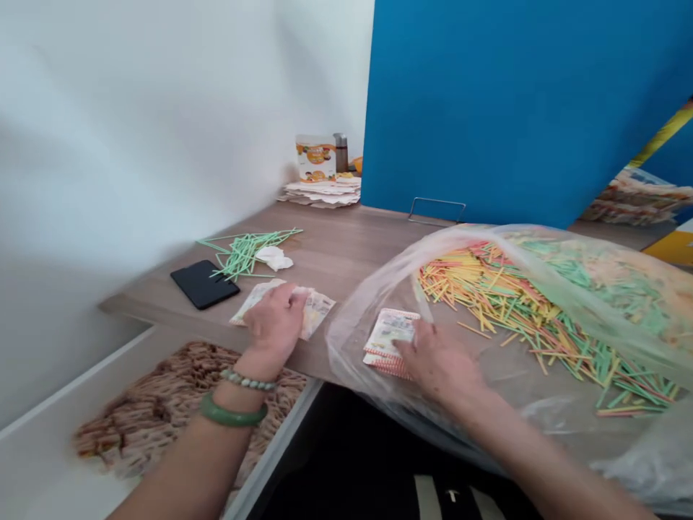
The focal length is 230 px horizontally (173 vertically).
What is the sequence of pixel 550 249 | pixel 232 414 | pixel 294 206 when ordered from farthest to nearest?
pixel 294 206 > pixel 550 249 > pixel 232 414

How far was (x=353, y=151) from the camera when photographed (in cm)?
100.8

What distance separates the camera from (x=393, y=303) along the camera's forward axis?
42.6cm

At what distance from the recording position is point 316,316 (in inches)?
16.20

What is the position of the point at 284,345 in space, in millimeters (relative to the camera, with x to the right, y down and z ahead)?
(-82, 152, 315)

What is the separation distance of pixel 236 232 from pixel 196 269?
0.194 metres

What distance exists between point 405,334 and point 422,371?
11.3 cm

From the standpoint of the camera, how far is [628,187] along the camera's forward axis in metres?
0.550

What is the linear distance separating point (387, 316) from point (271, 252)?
33.4 centimetres

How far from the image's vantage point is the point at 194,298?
1.529 feet

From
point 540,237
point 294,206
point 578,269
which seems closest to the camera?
point 578,269

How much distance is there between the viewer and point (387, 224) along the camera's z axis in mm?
664

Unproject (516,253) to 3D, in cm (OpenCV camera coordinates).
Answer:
(31.2, -1.6, 38.3)

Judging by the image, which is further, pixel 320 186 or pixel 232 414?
pixel 320 186

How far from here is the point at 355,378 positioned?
0.318 metres

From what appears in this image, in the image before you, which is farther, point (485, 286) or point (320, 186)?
point (320, 186)

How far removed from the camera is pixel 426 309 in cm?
40.4

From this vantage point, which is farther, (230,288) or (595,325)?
(230,288)

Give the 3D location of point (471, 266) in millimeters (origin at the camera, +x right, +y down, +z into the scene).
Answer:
(265, 18, 454)

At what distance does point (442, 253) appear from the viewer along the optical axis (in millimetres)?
449

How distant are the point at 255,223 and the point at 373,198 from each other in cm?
38.0

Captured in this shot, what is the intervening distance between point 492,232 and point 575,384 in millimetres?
347

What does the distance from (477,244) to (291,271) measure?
0.417 m
